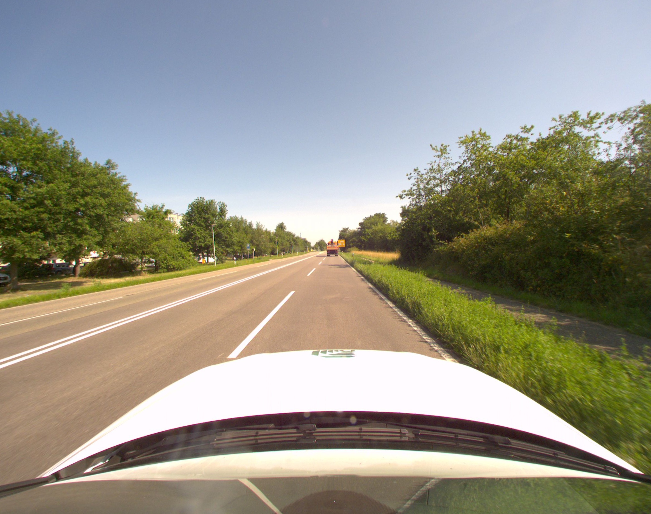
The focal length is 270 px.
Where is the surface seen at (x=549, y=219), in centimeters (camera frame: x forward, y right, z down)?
(866, 735, -123)

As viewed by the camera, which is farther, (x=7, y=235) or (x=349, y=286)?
(x=7, y=235)

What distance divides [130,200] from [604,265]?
24.6m

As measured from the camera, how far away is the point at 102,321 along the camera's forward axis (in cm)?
629

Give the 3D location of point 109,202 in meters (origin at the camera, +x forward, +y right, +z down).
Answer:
(18.06, -14.39, -3.59)

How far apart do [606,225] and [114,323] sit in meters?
12.1

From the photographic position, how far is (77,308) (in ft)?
27.4

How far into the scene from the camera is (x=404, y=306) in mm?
6717

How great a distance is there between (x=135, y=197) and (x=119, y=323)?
673 inches

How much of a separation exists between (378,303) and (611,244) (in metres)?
5.77

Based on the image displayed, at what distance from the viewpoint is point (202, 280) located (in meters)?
15.3

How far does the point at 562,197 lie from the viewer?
8181mm

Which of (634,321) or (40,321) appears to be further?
(40,321)

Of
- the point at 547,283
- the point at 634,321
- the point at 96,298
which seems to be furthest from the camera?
the point at 96,298

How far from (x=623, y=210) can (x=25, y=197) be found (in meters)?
26.7

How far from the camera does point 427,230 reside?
20.8m

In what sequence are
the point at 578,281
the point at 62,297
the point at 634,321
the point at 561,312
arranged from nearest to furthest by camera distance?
the point at 634,321 < the point at 561,312 < the point at 578,281 < the point at 62,297

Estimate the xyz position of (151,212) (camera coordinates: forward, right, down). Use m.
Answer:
(33.62, -21.56, -5.54)

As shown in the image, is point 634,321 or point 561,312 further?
point 561,312

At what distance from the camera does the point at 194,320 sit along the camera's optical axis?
238 inches

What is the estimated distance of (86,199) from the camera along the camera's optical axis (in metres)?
16.5

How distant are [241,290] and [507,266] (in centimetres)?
1001

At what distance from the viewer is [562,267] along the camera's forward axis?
7.50m
